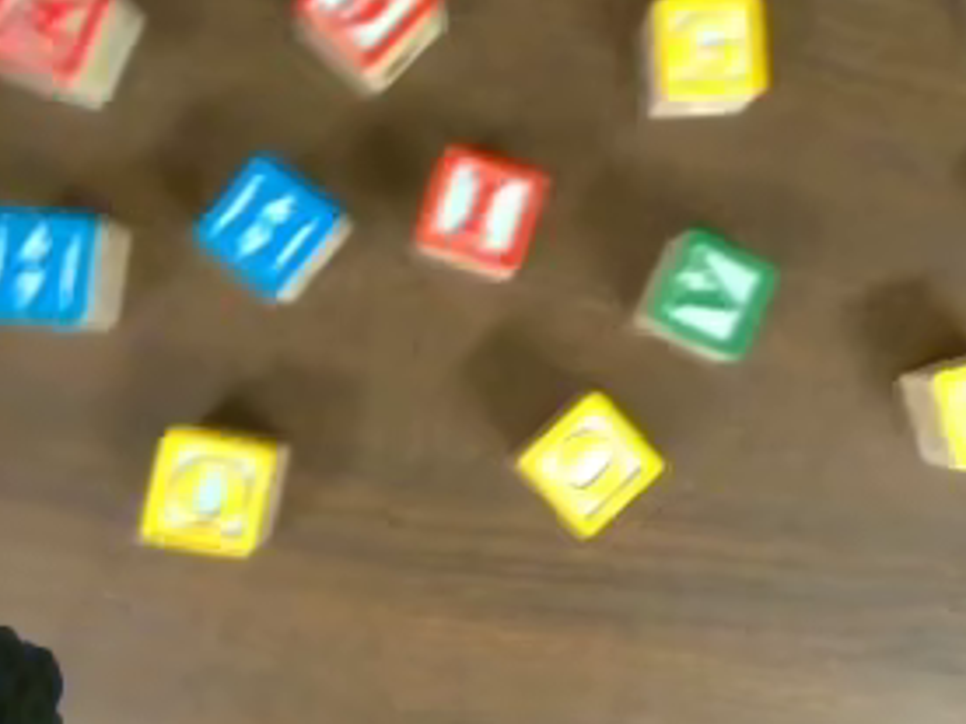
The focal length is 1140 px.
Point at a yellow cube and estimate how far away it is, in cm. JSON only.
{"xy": [593, 463], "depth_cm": 32.5}
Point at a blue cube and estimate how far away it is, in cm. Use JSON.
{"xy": [274, 229], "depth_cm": 32.0}
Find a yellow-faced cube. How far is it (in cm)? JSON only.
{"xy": [708, 26], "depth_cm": 34.3}
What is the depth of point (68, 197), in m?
0.346
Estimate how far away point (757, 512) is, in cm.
36.2
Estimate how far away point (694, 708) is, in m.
0.354
